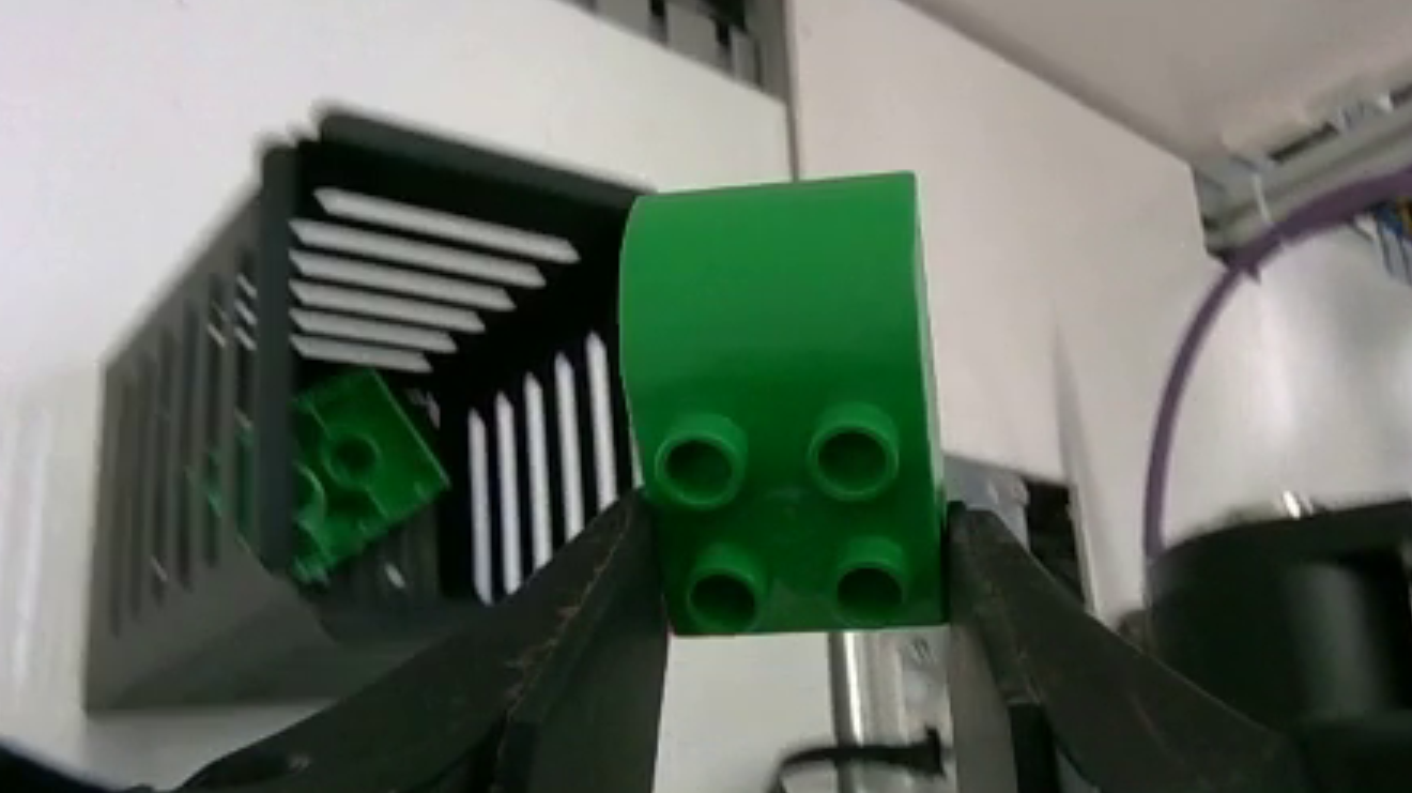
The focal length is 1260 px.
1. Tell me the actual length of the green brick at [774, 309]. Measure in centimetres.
5
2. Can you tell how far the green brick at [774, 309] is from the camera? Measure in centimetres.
13
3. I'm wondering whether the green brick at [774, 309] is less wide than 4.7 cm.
Yep
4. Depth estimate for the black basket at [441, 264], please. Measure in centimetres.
25
